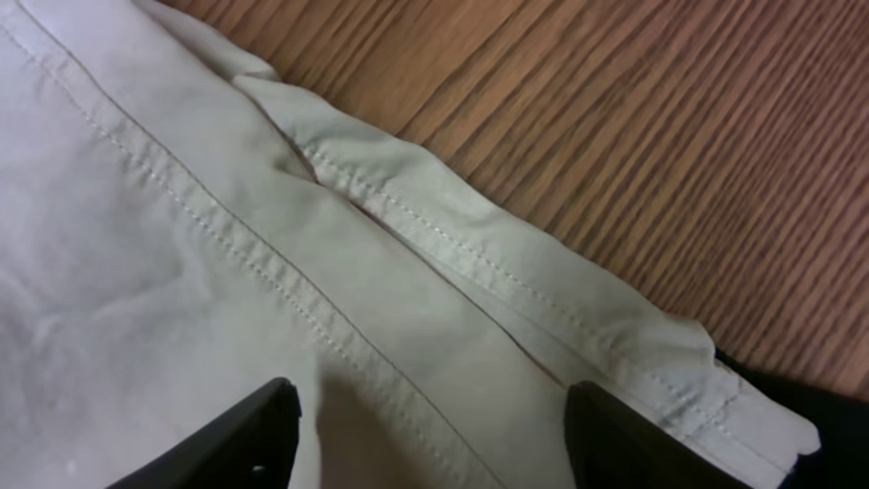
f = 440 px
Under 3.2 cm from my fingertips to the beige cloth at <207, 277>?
No
